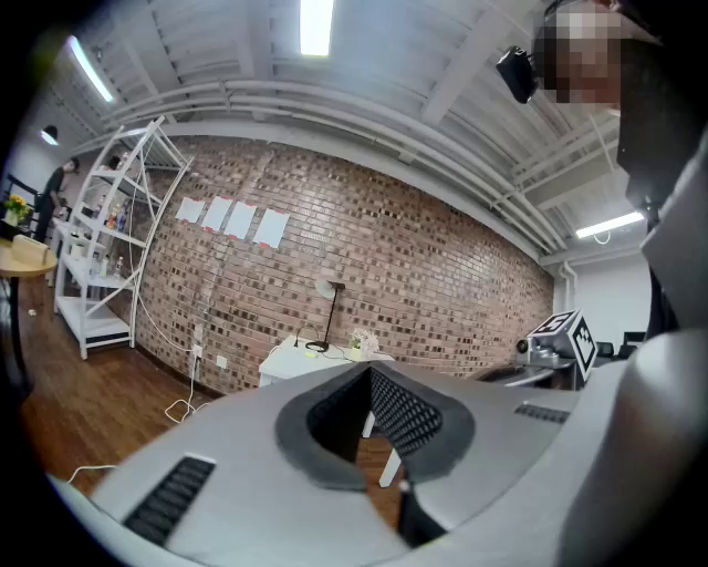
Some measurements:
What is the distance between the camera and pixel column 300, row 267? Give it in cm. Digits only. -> 120.2
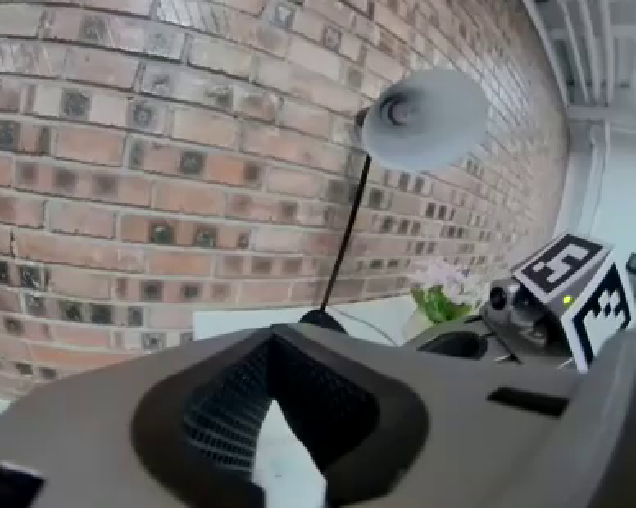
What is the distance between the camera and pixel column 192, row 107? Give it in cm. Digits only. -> 30.6
